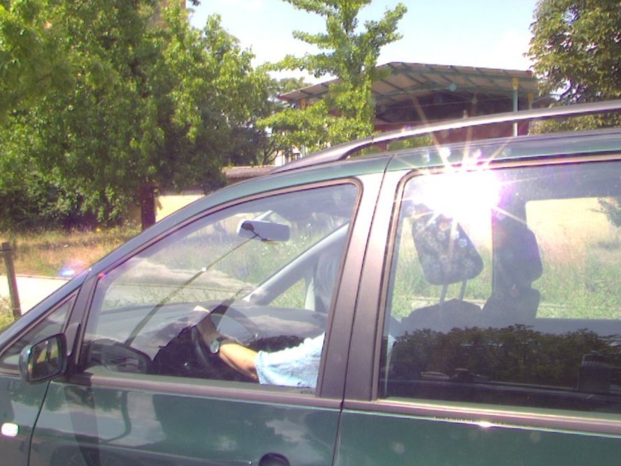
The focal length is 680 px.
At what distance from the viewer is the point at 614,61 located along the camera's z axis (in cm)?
1384

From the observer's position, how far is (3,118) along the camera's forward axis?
813cm

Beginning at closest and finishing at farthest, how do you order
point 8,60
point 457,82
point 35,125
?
point 8,60
point 35,125
point 457,82

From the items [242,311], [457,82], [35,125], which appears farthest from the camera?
[457,82]

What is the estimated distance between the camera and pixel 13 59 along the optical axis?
704 centimetres

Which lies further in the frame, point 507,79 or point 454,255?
point 507,79

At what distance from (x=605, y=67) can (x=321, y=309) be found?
1327 centimetres

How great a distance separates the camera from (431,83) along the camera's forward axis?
49.3 m

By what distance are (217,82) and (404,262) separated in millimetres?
15844

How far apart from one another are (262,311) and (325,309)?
0.32 metres

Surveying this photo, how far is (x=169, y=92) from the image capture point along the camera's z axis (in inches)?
828

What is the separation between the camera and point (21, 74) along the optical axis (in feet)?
25.8

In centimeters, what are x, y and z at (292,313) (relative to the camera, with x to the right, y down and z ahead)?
(-9, 39, 347)

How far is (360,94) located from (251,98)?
2.95m

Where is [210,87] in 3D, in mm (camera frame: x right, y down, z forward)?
(-2635, -3664, 17785)

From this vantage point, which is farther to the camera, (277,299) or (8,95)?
(8,95)

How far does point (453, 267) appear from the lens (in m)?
1.67

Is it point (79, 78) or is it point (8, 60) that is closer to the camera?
point (8, 60)

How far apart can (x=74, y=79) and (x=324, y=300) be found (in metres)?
6.18

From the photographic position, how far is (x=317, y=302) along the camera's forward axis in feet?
11.3

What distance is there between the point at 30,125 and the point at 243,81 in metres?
6.94

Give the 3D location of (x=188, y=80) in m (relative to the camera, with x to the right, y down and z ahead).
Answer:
(-3.11, -3.72, 17.18)

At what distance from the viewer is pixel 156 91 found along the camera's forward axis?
64.4 feet
